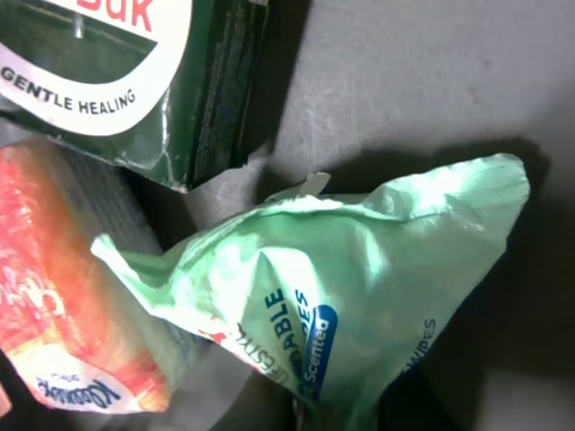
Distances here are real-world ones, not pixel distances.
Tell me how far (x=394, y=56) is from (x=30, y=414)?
0.554ft

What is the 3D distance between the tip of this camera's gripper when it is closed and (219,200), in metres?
0.047

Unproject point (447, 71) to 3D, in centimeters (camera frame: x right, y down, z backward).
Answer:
(3.2, -2.9, -7.4)

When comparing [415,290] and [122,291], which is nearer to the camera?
[415,290]

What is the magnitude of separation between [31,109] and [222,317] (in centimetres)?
5.8

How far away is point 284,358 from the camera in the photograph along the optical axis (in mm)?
70

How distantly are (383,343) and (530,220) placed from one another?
43mm

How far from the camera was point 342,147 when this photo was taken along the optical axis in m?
0.088

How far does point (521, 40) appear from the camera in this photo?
0.222ft

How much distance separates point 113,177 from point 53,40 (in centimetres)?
3.5

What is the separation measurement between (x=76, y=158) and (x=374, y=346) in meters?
0.078

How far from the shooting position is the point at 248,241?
7.2 cm

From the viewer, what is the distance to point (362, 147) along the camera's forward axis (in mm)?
86

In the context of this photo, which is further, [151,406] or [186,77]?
[151,406]

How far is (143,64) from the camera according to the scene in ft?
0.235

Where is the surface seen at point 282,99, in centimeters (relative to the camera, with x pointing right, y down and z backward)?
(-0.1, -2.6, -8.9)

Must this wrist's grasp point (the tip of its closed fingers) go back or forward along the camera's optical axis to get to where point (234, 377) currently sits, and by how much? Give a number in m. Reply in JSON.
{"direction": "forward", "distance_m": 0.035}

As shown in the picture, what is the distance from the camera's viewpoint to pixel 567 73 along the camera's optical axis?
6.7cm

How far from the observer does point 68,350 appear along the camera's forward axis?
0.102m

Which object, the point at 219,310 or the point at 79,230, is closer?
the point at 219,310

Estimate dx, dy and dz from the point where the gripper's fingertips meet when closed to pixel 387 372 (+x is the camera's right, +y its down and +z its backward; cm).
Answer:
(0.9, -0.6, 2.7)

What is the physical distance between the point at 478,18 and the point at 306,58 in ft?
0.114

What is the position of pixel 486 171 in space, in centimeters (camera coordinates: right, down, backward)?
(3.8, -0.8, -7.0)

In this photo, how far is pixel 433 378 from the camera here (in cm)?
10.2

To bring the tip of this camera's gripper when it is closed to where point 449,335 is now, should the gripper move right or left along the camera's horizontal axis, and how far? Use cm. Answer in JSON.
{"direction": "right", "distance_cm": 3.3}
